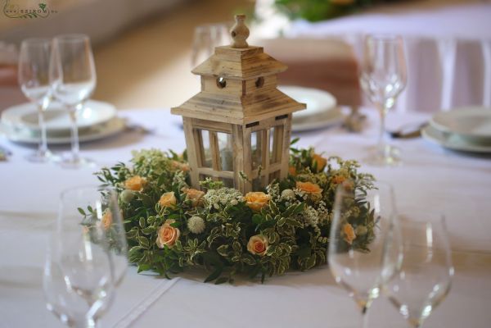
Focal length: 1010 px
Measure the straight-line distance from the lantern roof seen at (240, 87) to the white plate seen at (310, 99). Measure in feet. A rough figure will do. Answer in a sentence. Answer: The lantern roof seen at (240, 87) and the white plate seen at (310, 99) are 2 feet apart.
Distance from camera: which is greater, the wine glass seen at (73, 84) or the spot at pixel (362, 231)? Answer in a sentence. Answer: Comparing how far the wine glass seen at (73, 84) and the spot at pixel (362, 231) are from the camera, the farther is the wine glass seen at (73, 84).
What's the camera depth reading for the white plate seen at (310, 99)? Measure in feet. A rough figure will do. Answer in a sentence. Answer: The estimated depth of the white plate seen at (310, 99) from the camera is 7 feet.
What distance is the floral wreath seen at (235, 216) from the camera at? Measure in feet. A rough figure will do. Answer in a sentence. Answer: The floral wreath seen at (235, 216) lies at roughly 4 feet from the camera.
